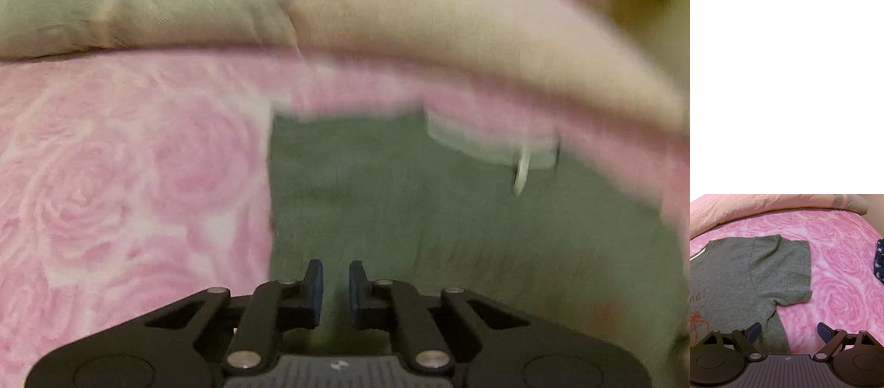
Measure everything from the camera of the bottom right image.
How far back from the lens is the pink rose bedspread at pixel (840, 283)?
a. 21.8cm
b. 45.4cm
a
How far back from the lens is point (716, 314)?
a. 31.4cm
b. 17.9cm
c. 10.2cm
b
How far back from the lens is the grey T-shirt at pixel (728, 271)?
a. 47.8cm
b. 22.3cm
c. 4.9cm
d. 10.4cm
b
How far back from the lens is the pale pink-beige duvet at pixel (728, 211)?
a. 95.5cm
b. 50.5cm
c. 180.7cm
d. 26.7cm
d
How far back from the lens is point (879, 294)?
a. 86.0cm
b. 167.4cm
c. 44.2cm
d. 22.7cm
d
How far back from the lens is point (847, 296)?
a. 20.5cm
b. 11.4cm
a
